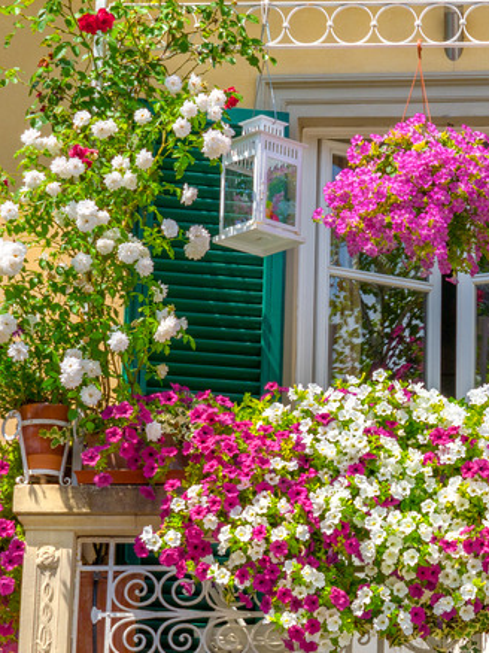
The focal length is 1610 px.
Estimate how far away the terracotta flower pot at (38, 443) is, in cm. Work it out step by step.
Opposite edges: (43, 402), (43, 474)
Real span ≈ 26.4 cm
Span in the image = 474 - 402 = 72 px
Distance from the camera = focal length × real span / span in the image = 1610 × 26.4 / 72 = 590.3 cm
